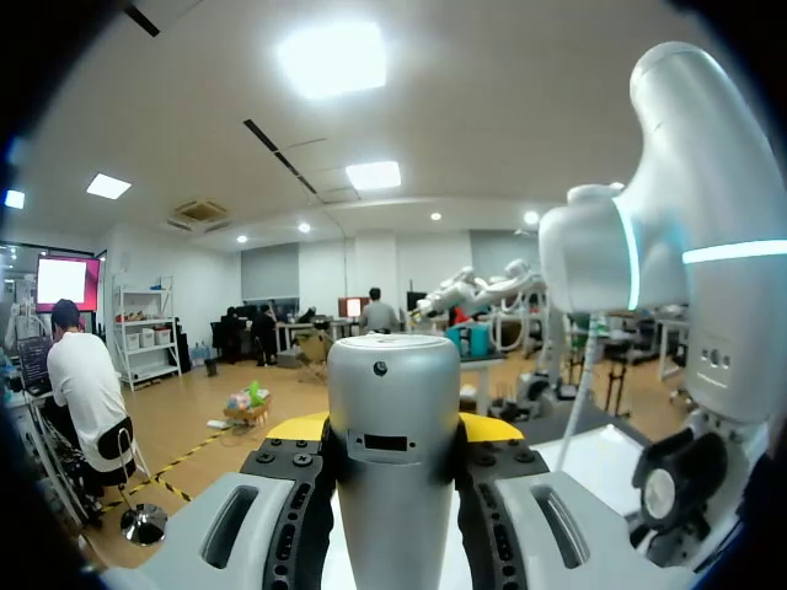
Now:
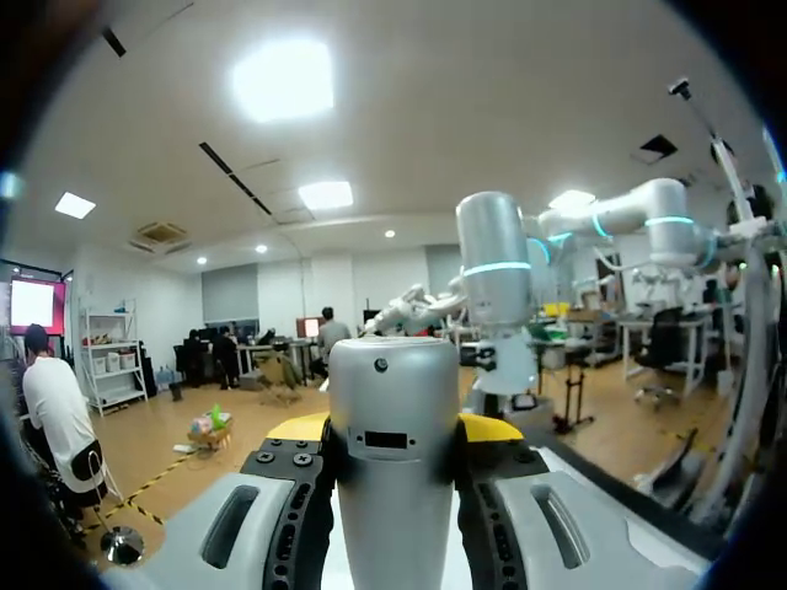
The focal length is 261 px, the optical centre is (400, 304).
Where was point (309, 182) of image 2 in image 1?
[356, 162]
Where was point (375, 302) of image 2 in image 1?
[419, 285]
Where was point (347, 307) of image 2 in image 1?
[391, 288]
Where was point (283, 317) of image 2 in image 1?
[324, 296]
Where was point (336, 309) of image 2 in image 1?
[382, 289]
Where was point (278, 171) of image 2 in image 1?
[324, 150]
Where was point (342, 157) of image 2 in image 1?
[392, 137]
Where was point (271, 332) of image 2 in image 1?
[311, 311]
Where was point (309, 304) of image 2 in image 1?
[351, 283]
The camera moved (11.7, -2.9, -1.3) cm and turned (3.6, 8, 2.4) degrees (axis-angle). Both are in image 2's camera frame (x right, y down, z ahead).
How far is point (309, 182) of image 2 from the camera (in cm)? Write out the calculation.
Same point in image 1: (356, 162)
Lens distortion: too large to triangulate
Depth by eye ≈ 256.1 cm
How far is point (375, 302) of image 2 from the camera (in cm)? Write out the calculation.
Same point in image 1: (419, 285)
Lens distortion: small
Corrected for the turn = (419, 285) rotated by (-3.6, -8, -2.4) degrees = (382, 301)
Parallax in x = 382 − 375 = 7 px, too small to triangulate
Depth by eye ≈ 487.3 cm
